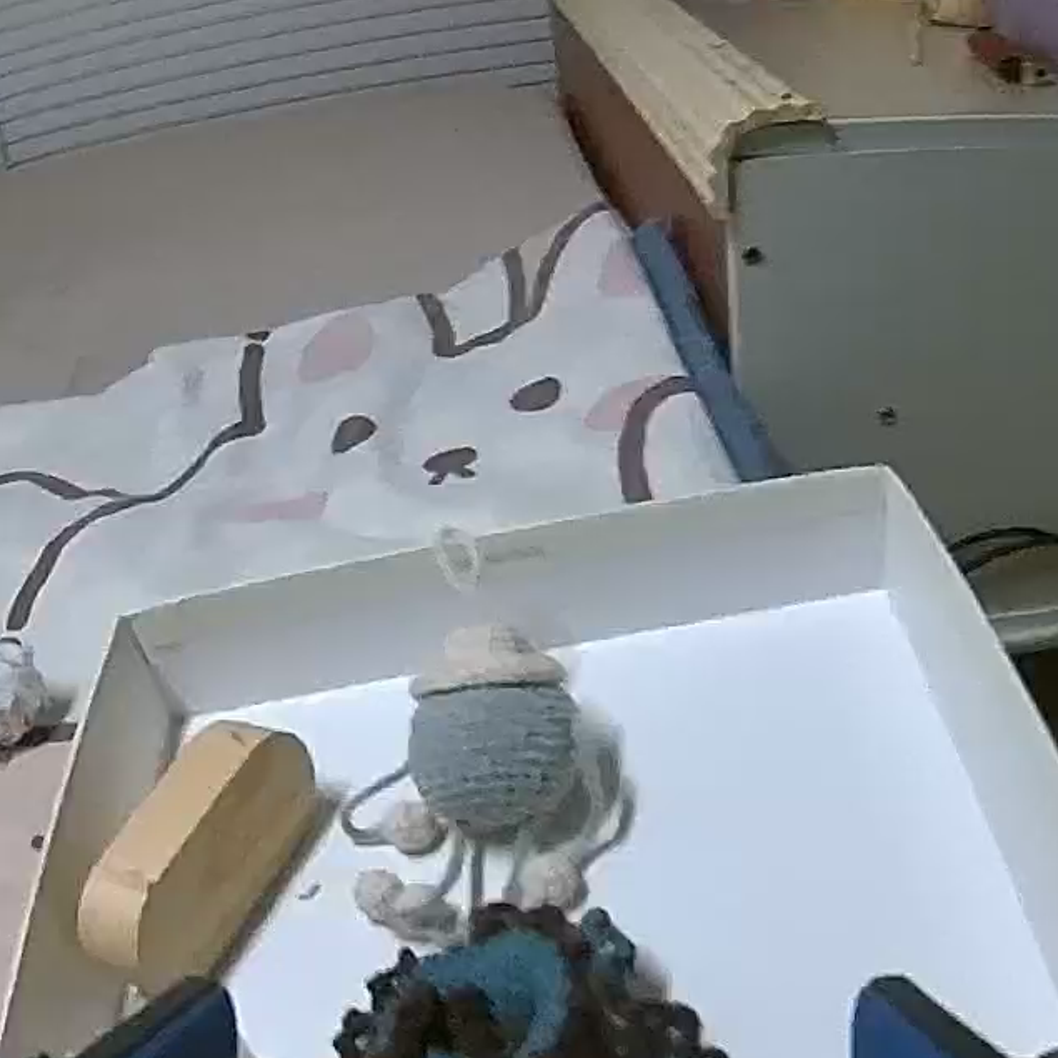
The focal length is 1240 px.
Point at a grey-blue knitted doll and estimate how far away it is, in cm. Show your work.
Pixel: (505, 763)
Endpoints: (408, 756), (591, 855)
Apparent size = √((591 - 408)² + (855 - 756)²) = 208 px
Physical size ≈ 6.0 cm
Depth = focal length · physical size / apparent size = 1240 · 6.0 / 208 = 35.8 cm
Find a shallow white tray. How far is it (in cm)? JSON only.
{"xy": [857, 800], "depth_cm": 35.6}
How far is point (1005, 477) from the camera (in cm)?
53.4
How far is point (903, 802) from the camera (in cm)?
35.3
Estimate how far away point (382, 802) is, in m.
0.384
